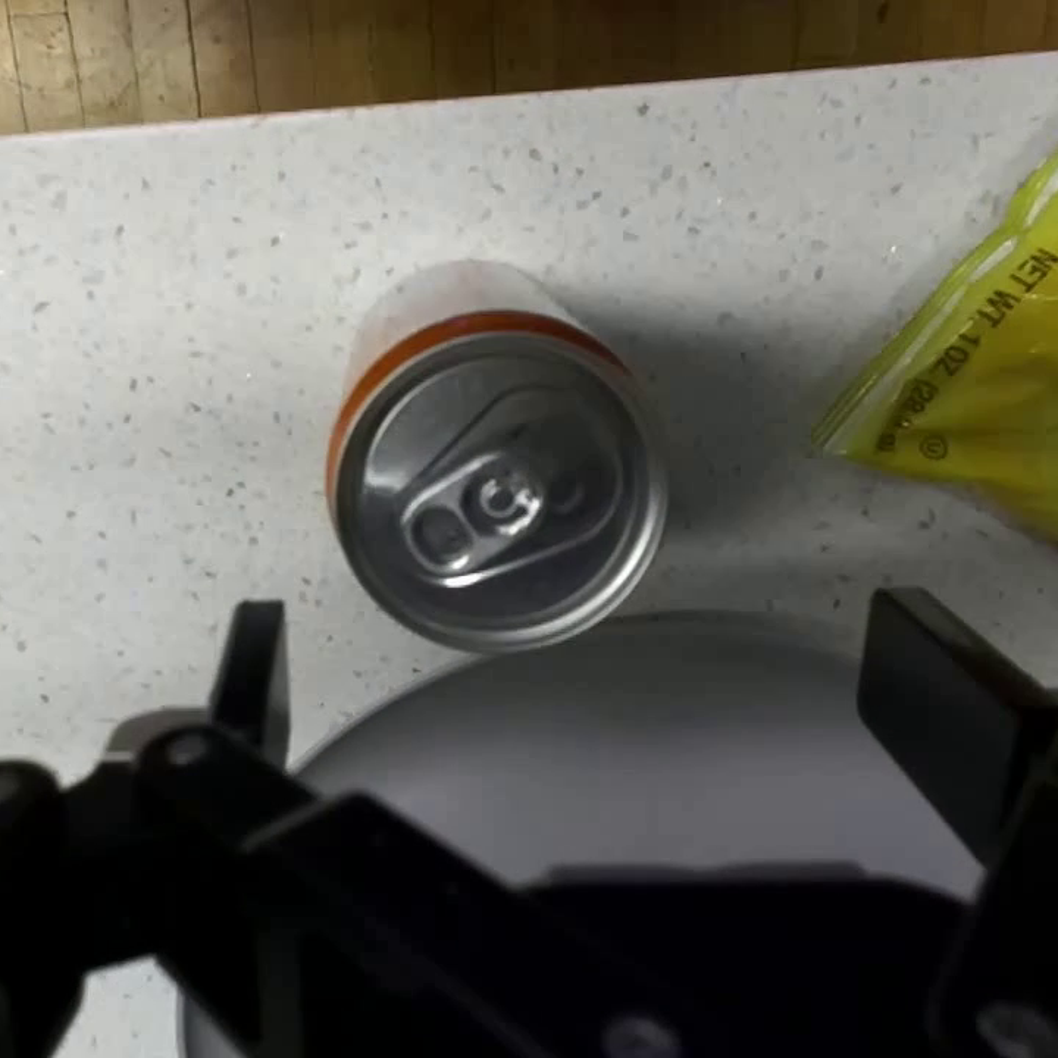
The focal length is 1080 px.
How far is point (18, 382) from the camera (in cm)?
27.1
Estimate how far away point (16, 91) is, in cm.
109.7
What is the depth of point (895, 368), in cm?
25.7
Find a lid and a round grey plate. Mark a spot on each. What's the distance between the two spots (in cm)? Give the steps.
Lid: pixel (498, 509), depth ≈ 17.9 cm
Round grey plate: pixel (654, 744), depth ≈ 29.4 cm
Gap across the image ≈ 8.4 cm
Depth gap = 29.4 - 17.9 = 11.5 cm
Distance = sqrt(gap across the image^2 + depth gap^2) = sqrt(8.4^2 + 11.5^2) = 14.2 cm
